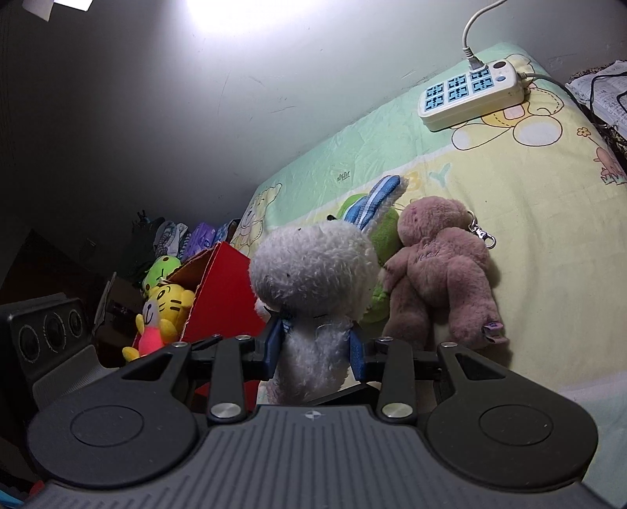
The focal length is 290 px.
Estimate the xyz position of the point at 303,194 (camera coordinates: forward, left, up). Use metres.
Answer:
(0.588, 0.023, 0.122)

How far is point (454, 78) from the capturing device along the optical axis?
35.8 cm

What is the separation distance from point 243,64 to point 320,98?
0.19 m

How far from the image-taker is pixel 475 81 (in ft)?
1.04

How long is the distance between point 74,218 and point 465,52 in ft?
6.67

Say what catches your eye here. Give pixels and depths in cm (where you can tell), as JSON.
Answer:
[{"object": "metal clip", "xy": [482, 235]}, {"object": "cartoon-print bed sheet", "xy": [510, 196], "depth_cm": 24.1}, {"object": "red cardboard box", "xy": [231, 286], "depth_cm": 36.0}, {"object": "green plush", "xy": [384, 243], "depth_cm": 26.6}, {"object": "yellow tiger plush", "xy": [169, 302], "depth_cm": 45.3}]

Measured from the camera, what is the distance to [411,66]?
475 mm

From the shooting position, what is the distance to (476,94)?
30.3 cm

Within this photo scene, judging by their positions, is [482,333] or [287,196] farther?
[287,196]

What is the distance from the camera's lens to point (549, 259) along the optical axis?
182 millimetres

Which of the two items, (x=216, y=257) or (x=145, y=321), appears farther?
(x=145, y=321)

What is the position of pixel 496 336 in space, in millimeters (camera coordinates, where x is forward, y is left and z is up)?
(173, -129, -59)

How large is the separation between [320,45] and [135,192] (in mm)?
943

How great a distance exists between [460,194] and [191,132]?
0.73 metres

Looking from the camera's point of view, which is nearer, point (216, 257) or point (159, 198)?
point (216, 257)

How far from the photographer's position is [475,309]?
0.599 ft

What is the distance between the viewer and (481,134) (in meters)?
0.31

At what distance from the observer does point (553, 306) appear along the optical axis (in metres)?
0.16
